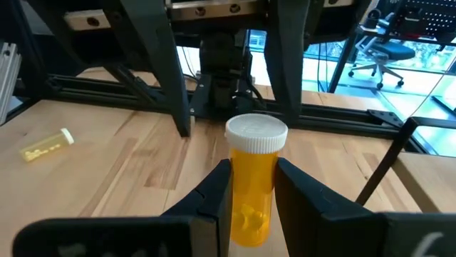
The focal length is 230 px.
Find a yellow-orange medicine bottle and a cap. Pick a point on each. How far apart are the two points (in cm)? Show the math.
Yellow-orange medicine bottle: pixel (60, 139), depth: about 35.0 cm
Cap: pixel (255, 131), depth: about 9.4 cm
Gap across the image: about 27.2 cm
Depth gap = 35.0 - 9.4 = 25.6 cm
Distance = sqrt(gap across the image^2 + depth gap^2) = sqrt(27.2^2 + 25.6^2) = 37.4 cm
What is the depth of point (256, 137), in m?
0.089
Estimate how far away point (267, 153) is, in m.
0.093
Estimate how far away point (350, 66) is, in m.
3.131
